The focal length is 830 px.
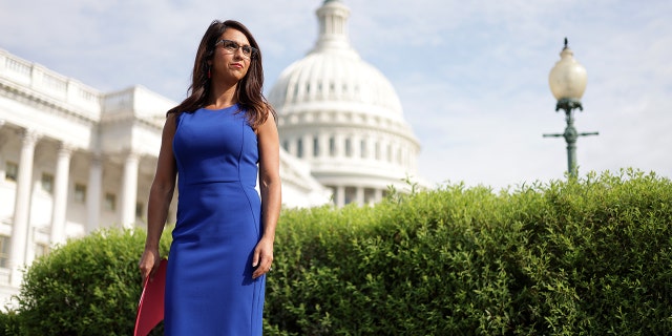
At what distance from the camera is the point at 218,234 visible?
15.8 feet

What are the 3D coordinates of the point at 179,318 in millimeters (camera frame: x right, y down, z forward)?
(-903, 867, 4750)

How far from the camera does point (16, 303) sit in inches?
1350

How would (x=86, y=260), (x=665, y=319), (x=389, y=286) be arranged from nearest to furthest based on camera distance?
(x=665, y=319), (x=389, y=286), (x=86, y=260)

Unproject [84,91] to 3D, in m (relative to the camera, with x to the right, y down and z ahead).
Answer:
(-15.22, -4.61, 49.97)

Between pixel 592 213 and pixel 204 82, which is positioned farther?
pixel 592 213

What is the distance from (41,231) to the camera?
1909 inches

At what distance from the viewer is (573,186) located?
39.8 feet

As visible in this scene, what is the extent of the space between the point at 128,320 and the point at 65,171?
116 feet

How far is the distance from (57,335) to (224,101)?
12061 mm

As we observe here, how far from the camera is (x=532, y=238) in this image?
467 inches

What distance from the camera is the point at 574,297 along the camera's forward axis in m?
11.0

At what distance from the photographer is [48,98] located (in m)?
46.0

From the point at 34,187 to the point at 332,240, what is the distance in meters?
40.1

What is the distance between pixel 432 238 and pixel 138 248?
600 cm

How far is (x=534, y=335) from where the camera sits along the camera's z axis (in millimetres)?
11266

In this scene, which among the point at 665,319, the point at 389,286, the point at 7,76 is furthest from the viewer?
the point at 7,76

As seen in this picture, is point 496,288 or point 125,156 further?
point 125,156

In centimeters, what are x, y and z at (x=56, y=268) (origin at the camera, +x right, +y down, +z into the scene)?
(-543, 195, 1602)

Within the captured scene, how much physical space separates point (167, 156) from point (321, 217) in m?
9.06

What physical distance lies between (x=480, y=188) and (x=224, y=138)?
29.3 feet

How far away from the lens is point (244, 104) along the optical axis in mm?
5203

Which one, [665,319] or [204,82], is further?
[665,319]
